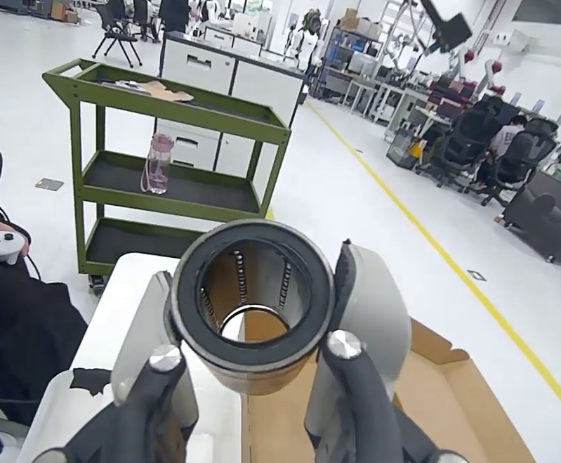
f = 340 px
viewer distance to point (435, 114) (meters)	4.07
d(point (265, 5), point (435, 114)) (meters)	3.01
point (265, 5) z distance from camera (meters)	5.18
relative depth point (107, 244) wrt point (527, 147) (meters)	-2.31
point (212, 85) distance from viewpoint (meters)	1.75
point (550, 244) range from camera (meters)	2.83
